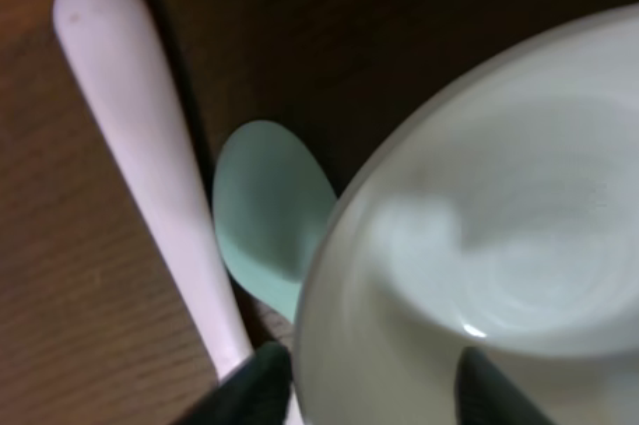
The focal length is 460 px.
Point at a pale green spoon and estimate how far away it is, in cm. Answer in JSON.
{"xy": [274, 195], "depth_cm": 11.8}
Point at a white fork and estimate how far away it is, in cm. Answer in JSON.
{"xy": [106, 31], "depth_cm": 10.1}
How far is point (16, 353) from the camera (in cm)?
13.9
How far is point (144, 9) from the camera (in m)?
0.103
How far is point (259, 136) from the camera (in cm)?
11.4
